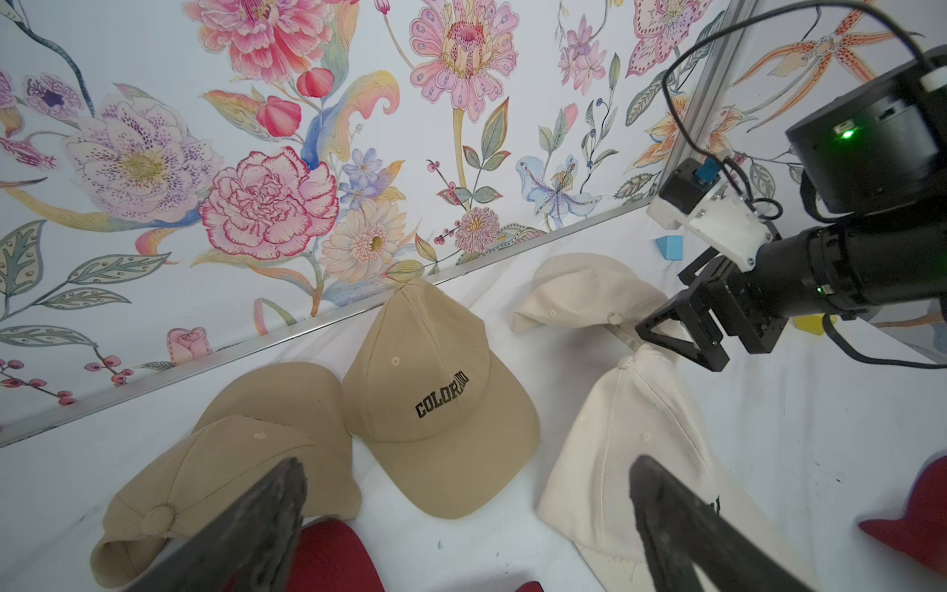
**Question:** What lateral and vertical jog brings the TCP onto the line toward the dark red cap at pixel <333, 566>, in centimetres?
**Answer:** 10.9 left, 21.8 down

**Question:** Does the tan cap at pixel <439, 408> lie left or right of the jaws?
**Answer:** left

